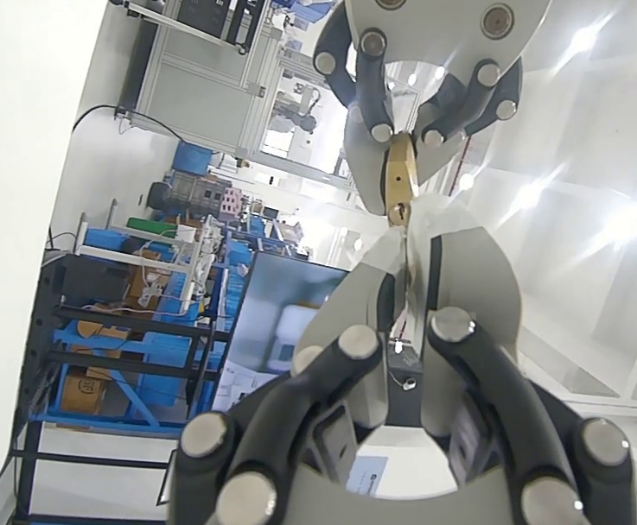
> how much further is pixel (627, 243) than pixel (534, 484) from the cam
about 9.8 ft
> distance from camera to the key near (405, 294)?
about 0.4 ft
> quick check: pixel (518, 450) or pixel (83, 324) closer to cam?
pixel (518, 450)
> How far does pixel (117, 23) lie from the point of view of this shot?
about 7.5 ft
